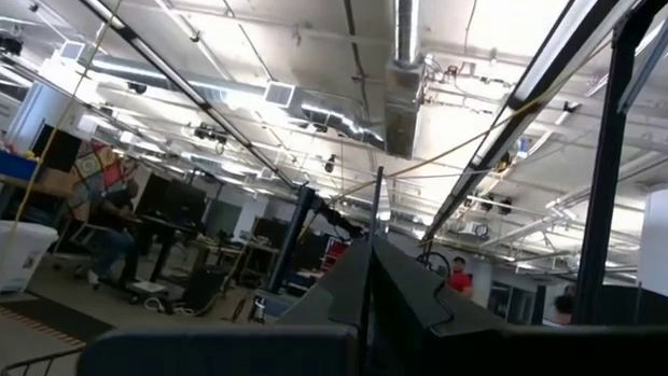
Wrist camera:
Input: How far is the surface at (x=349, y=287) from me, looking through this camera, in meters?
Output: I'd say 0.07 meters.
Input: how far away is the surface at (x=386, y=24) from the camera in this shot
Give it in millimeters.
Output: It's about 2903 millimeters away.
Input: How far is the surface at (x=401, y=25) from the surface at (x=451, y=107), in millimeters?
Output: About 1404 millimeters, straight-line.
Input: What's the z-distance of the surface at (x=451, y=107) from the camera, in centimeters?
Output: It's 368 centimeters away.
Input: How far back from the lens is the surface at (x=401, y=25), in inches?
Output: It's about 100 inches away.
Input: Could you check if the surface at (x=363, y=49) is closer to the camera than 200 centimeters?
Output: no
